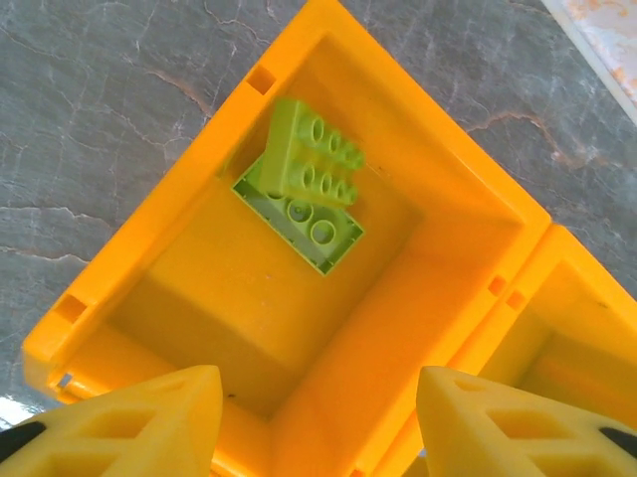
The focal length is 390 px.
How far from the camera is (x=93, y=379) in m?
0.151

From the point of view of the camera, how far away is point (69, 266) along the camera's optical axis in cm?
18.4

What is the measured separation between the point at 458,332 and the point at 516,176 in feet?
0.435

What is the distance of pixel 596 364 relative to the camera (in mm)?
214

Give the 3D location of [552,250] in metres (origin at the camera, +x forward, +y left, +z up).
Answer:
(0.149, -0.092, -0.004)

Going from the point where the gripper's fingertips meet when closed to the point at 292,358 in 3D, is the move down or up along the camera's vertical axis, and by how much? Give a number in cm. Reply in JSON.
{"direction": "down", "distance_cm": 2.9}

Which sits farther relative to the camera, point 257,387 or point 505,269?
point 257,387

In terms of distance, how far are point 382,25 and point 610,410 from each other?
229 mm

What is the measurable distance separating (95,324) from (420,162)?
0.141 meters

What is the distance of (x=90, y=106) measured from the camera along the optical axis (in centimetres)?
17.8

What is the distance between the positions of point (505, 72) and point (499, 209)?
0.396 ft

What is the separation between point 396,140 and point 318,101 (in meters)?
0.041

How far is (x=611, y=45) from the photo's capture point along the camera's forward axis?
0.797ft

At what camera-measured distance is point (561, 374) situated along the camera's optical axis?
227mm

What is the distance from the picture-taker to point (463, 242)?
0.558ft

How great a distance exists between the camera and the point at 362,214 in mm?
210

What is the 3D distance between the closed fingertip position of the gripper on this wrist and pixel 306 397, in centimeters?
11.2

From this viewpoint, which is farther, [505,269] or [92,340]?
[92,340]

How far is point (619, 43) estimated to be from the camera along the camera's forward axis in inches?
9.46

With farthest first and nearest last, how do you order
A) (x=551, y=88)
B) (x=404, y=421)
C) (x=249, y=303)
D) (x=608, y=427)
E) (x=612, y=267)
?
(x=612, y=267)
(x=551, y=88)
(x=249, y=303)
(x=404, y=421)
(x=608, y=427)

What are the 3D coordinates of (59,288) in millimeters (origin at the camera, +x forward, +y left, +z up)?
(184, 120, -23)

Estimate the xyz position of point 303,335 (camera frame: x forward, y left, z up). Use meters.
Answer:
(0.210, 0.006, -0.052)

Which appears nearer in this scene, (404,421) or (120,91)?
(404,421)

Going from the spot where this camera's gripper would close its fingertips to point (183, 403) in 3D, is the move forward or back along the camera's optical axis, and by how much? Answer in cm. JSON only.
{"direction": "back", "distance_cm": 2.2}

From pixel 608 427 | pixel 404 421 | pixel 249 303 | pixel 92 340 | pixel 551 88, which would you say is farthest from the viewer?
pixel 551 88

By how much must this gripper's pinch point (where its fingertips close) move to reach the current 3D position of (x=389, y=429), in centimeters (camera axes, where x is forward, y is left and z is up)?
(4.8, -2.7, -3.5)

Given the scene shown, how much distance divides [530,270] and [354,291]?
0.090m
